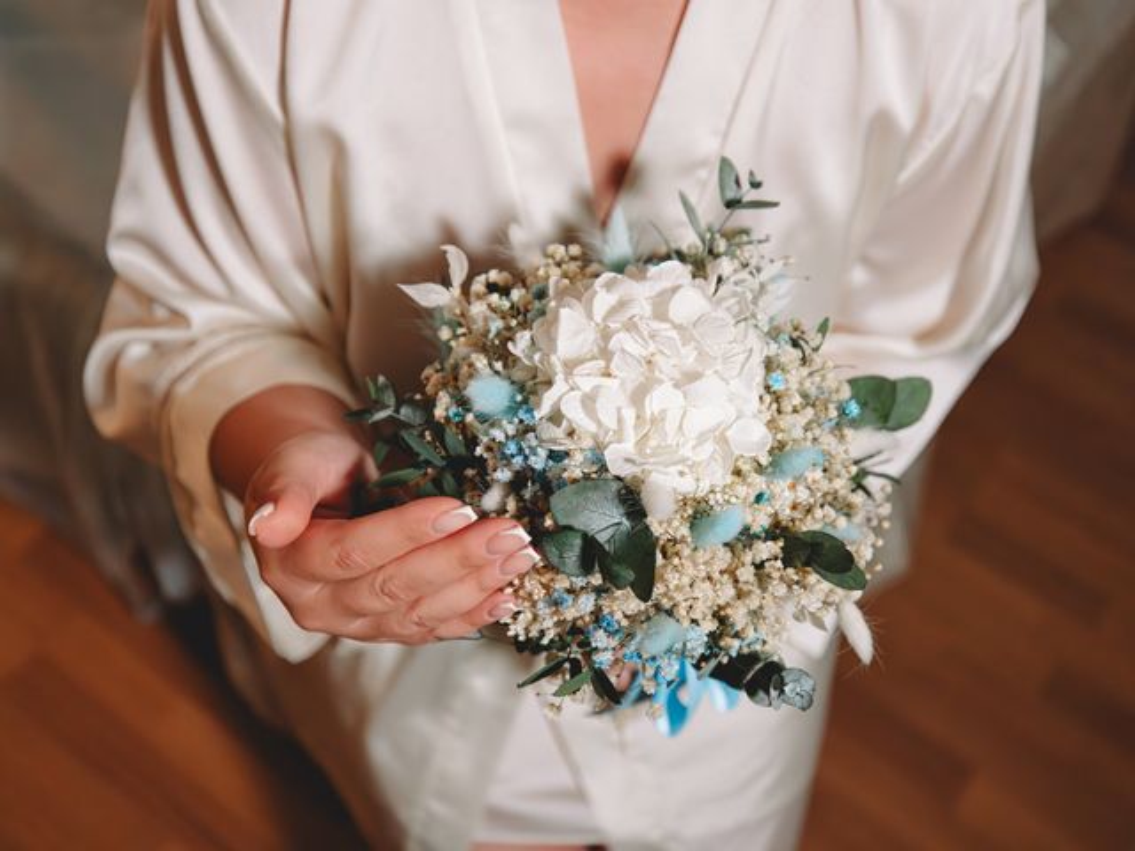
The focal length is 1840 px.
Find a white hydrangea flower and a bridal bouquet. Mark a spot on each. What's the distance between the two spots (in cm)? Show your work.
White hydrangea flower: at (653, 376), depth ≈ 76.7 cm
Bridal bouquet: at (657, 458), depth ≈ 76.9 cm
Gap across the image ≈ 3.4 cm
Depth gap = 76.9 - 76.7 = 0.2 cm
Total distance = √(gap across the image² + depth gap²) = √(3.4² + 0.2²) = 3.4 cm
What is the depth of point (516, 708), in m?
1.051
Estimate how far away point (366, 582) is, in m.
0.839
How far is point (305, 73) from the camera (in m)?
0.897
